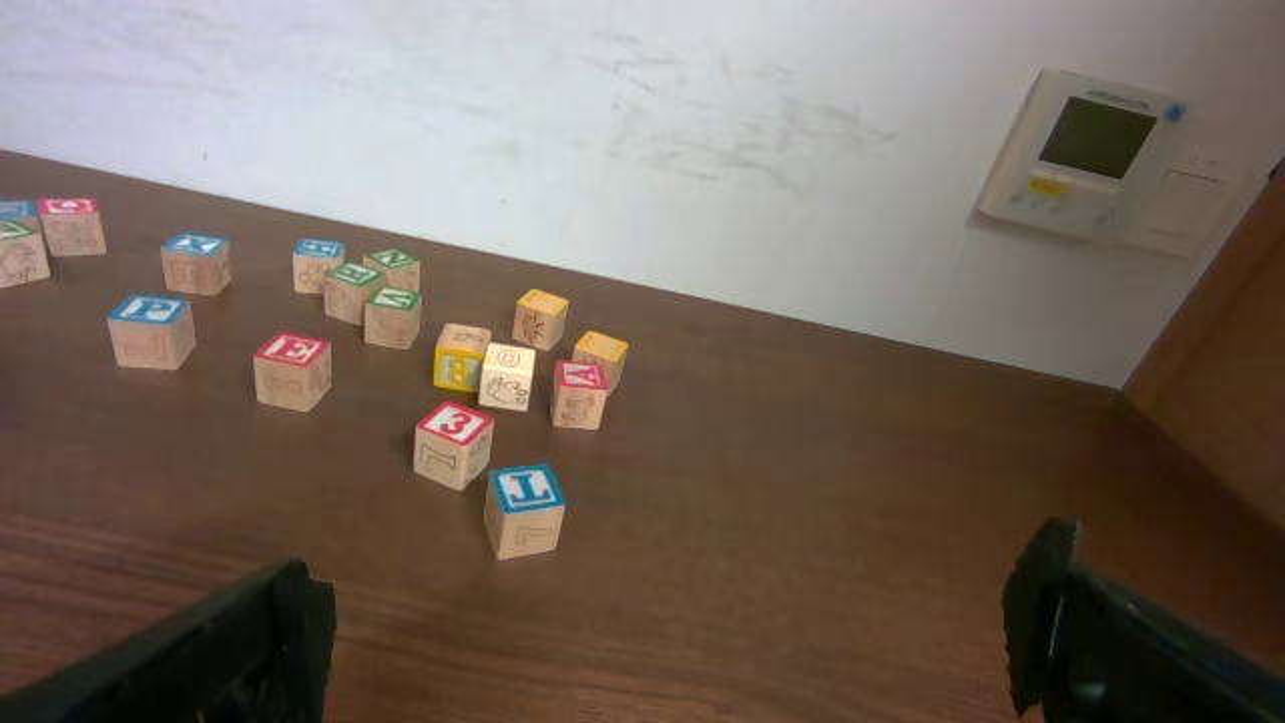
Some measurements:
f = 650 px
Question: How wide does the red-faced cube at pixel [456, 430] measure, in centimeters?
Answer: 3.9 cm

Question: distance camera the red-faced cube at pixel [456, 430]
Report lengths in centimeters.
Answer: The depth is 33.2 cm.

